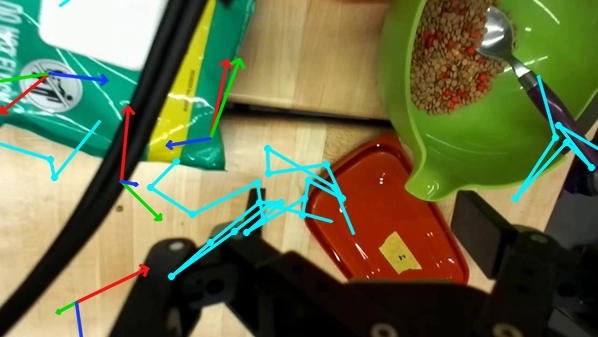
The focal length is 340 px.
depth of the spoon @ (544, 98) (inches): 10
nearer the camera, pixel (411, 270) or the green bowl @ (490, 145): green bowl @ (490, 145)
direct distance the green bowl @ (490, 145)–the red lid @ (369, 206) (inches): 5
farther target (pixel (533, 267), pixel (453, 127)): pixel (453, 127)
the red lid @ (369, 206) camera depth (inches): 13
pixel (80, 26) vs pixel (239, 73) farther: pixel (239, 73)
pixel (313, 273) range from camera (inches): 4
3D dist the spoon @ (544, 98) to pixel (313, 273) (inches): 11
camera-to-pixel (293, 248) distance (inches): 13
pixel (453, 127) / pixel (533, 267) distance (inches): 10
